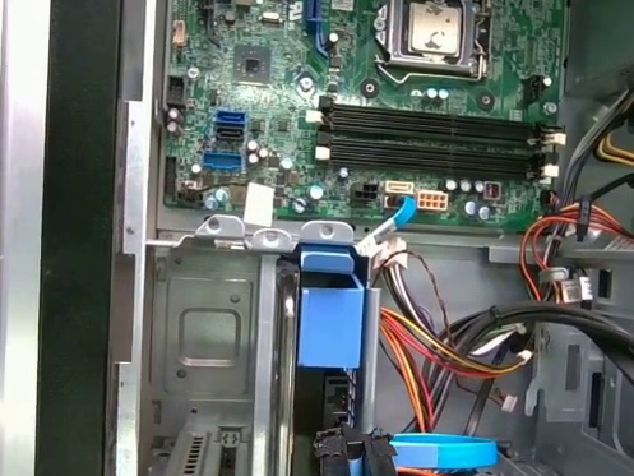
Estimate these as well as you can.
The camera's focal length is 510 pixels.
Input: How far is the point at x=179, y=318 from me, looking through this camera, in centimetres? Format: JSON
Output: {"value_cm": 31.4}
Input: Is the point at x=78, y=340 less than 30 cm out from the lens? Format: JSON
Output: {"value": true}
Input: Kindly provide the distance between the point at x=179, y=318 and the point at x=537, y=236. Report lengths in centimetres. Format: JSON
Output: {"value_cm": 22.9}
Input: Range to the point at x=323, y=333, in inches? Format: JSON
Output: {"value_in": 6.6}
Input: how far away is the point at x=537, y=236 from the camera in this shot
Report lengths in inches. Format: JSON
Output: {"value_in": 12.3}
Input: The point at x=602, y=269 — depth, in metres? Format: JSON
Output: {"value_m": 0.283}
